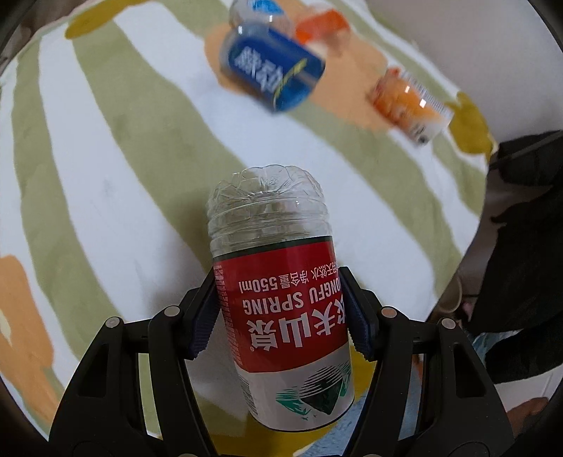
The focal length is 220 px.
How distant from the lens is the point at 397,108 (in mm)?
183

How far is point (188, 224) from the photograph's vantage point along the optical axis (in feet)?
0.422

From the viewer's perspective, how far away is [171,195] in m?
0.128

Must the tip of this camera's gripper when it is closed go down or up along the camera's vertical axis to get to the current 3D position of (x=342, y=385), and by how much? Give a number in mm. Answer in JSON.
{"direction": "down", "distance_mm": 41}

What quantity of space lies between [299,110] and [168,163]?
0.381 ft

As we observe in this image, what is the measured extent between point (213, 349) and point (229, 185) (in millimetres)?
101

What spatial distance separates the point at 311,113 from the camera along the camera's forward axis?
0.567 feet

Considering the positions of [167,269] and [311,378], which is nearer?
[311,378]

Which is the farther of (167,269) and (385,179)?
(385,179)

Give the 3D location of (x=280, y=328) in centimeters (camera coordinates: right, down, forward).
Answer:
(-0.1, 4.1, 7.6)

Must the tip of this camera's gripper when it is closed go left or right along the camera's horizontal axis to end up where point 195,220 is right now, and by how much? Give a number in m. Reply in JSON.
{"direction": "left", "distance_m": 0.055}

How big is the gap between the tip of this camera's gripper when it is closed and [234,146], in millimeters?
97

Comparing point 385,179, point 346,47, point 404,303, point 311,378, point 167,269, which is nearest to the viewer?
point 311,378

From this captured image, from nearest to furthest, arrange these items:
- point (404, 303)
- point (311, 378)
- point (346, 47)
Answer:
point (311, 378), point (404, 303), point (346, 47)

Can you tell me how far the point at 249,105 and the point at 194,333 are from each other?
0.163 m

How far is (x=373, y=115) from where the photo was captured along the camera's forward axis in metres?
0.197

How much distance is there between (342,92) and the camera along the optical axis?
0.195 meters

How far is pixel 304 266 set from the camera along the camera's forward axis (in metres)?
0.081

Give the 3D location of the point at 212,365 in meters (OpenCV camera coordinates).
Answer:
(-0.044, 0.091, 0.111)

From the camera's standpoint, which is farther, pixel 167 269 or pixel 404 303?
pixel 404 303

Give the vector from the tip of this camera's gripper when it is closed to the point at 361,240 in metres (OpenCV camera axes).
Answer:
(0.060, -0.021, 0.023)

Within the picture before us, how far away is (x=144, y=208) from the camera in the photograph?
0.121 m

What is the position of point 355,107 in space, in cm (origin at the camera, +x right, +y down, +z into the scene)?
(7.6, -11.8, 19.2)

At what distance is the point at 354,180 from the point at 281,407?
0.162 meters

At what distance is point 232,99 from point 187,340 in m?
0.171

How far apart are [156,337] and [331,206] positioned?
0.136 m

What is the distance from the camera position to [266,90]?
15.0 cm
